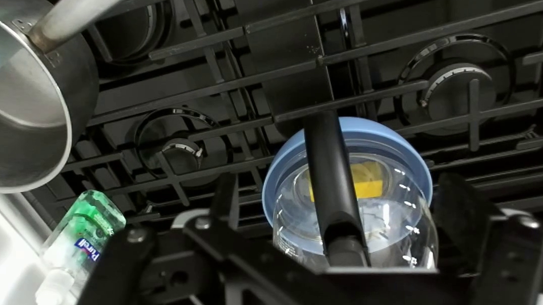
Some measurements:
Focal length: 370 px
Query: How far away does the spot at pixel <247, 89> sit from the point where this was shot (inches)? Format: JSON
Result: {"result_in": 16.5}
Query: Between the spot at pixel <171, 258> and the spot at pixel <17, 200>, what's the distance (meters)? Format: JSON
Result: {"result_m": 0.561}
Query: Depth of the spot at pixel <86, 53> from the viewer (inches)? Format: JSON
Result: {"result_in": 13.8}
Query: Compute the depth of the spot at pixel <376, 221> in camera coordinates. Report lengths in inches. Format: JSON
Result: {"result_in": 12.2}
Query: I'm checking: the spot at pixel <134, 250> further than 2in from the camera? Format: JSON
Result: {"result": true}
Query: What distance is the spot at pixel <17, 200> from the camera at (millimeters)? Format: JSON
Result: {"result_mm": 550}
